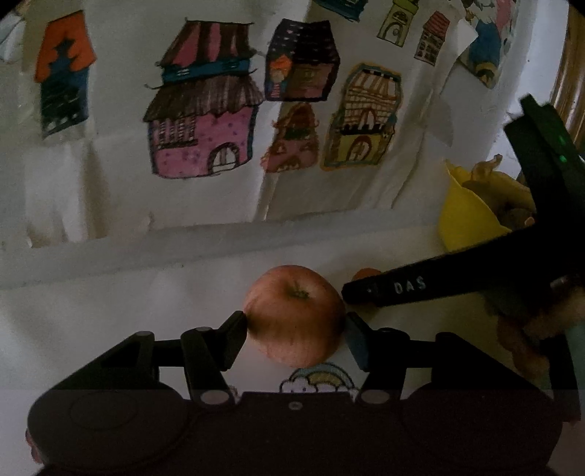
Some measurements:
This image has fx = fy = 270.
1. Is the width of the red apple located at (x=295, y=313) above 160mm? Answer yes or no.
no
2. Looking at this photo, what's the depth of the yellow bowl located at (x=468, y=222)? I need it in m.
Relative to the camera, the yellow bowl located at (x=468, y=222) sits at a depth of 0.268m.
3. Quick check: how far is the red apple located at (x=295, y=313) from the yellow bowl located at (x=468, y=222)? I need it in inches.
Measured point to point, the red apple located at (x=295, y=313) and the yellow bowl located at (x=468, y=222) are 9.5in apart.
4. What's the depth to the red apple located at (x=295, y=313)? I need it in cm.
The red apple located at (x=295, y=313) is at a depth of 15.1cm.
